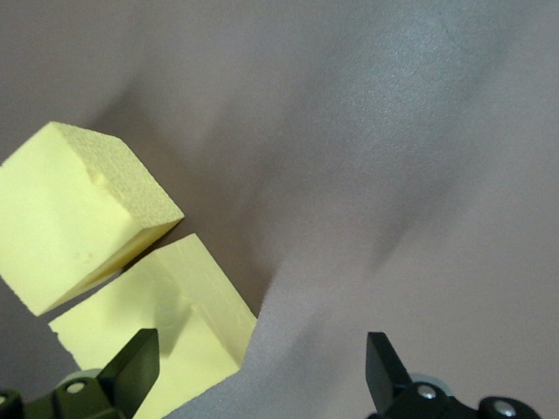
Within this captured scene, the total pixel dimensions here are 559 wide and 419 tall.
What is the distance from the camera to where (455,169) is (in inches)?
7.82

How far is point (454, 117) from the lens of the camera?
0.197m

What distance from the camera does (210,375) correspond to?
151mm

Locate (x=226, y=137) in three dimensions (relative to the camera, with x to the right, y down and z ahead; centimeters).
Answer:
(-3.0, -4.1, 20.4)

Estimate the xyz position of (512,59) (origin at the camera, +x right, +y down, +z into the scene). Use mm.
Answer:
(129, -83, 193)

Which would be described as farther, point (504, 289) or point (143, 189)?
point (504, 289)

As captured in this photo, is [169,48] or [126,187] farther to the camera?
[169,48]

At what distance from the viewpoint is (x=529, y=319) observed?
20.3 cm

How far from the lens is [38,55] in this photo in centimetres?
20.5

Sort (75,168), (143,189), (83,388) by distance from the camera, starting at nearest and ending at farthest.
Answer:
1. (83,388)
2. (75,168)
3. (143,189)

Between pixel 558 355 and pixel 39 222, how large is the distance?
0.285 m

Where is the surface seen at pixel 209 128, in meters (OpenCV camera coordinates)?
(-0.040, -0.046, 0.204)

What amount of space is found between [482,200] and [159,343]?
0.186 meters

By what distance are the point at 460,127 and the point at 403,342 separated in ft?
0.425

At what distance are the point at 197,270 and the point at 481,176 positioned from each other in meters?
0.165

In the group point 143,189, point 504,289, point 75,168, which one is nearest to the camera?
point 75,168

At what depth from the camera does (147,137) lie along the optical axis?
20.6cm

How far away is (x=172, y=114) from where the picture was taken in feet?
0.669

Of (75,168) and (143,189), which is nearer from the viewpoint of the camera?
(75,168)

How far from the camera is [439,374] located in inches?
8.16

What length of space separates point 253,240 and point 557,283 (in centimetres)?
17.9

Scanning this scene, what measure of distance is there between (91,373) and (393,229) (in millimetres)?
162

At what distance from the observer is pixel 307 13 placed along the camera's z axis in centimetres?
19.7
